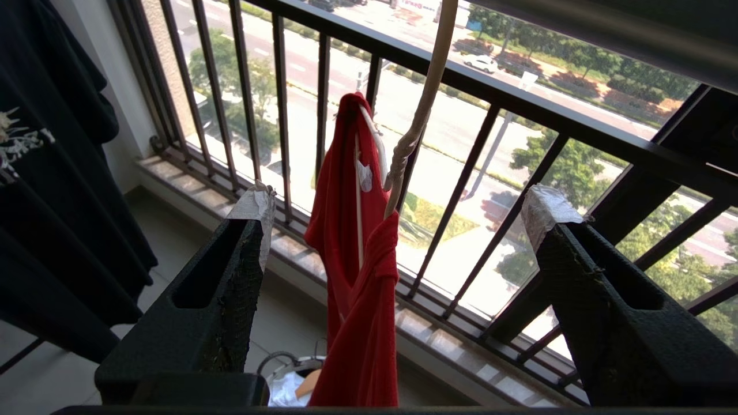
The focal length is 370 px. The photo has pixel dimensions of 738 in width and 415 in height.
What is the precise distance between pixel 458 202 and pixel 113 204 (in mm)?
787

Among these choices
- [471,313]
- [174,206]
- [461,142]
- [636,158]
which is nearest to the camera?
[636,158]

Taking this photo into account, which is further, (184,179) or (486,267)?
(184,179)

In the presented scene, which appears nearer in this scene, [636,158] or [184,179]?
[636,158]

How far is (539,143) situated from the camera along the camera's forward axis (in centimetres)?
70.6

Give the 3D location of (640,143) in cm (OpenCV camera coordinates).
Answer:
(41.2, -9.6, 55.9)

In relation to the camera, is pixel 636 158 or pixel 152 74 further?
pixel 152 74

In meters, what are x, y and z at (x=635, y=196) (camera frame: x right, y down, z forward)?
(0.464, -0.018, 0.643)

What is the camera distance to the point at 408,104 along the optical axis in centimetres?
77.5

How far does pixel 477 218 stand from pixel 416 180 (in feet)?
0.57

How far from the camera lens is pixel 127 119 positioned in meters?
1.35

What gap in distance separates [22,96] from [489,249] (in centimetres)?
96.9

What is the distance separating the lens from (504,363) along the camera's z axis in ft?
3.62

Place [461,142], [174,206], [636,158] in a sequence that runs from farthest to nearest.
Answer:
1. [174,206]
2. [461,142]
3. [636,158]

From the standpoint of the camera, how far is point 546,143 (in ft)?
2.29

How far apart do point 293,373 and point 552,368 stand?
0.74 metres

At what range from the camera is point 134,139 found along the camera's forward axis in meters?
1.42

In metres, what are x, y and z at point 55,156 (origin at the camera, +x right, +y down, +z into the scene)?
(-0.552, -0.088, 0.654)

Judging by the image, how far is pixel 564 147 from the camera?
2.232ft

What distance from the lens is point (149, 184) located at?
1.58 metres

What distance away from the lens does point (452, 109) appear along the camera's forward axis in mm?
746

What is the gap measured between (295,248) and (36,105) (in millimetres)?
825

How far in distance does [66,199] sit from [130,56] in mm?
830
